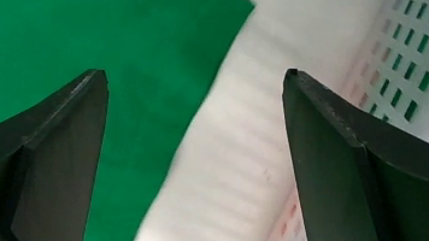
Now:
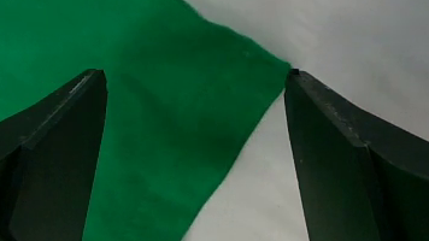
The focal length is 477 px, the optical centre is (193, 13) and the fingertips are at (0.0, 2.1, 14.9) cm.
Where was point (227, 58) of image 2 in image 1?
out of view
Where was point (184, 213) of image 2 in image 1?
[177, 128]
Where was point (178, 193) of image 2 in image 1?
[172, 111]
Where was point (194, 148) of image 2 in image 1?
[182, 73]
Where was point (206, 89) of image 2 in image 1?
[187, 23]
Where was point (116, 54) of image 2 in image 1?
[116, 0]
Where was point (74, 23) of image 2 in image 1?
out of view
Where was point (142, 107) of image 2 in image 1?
[139, 42]
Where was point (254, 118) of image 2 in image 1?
[226, 44]
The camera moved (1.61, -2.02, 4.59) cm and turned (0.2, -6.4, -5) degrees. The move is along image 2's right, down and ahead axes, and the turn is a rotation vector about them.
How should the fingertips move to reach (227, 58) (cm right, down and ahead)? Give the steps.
Same point in image 1: out of view, so can't triangulate
Estimated depth ≈ 16.2 cm
Right of the camera = (x - centre x) * depth / focal length = (227 - 193) * 16.2 / 477 = 1.2 cm
Down from the camera = (y - centre y) * depth / focal length = (58 - 13) * 16.2 / 477 = 1.5 cm
From the fingertips = (right, down, depth) - fingertips = (1.2, 1.5, 16.2) - (0.0, 2.1, 14.9) = (1.2, -0.6, 1.3) cm
Between the fingers? maybe
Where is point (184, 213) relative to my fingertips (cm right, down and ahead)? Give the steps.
Same point in image 1: (177, 128)
Lens distortion: small
Without the rotation = (177, 128) rotated by (-0.2, 6.4, 5) degrees = (220, 130)
Parallax in y = 130 - 213 = -83 px
Pixels from centre = 130 - 13 = 117 px
Depth = (focal length * move down - pixels from centre * move ahead) / parallax = (477 * (-2.02) - 117 * 4.59) / (-83) = (-963.54 - 537.03) / (-83) = -1500.57 / (-83) = 18.1 cm
Right of the camera = (x - centre x) * depth / focal length = (184 - 193) * 18.1 / 477 = -0.3 cm
Down from the camera = (y - centre y) * depth / focal length = (213 - 13) * 18.1 / 477 = 7.6 cm
From the fingertips = (right, down, depth) - fingertips = (-0.3, 7.6, 18.1) - (0.0, 2.1, 14.9) = (-0.3, 5.5, 3.2) cm
Between the fingers? no
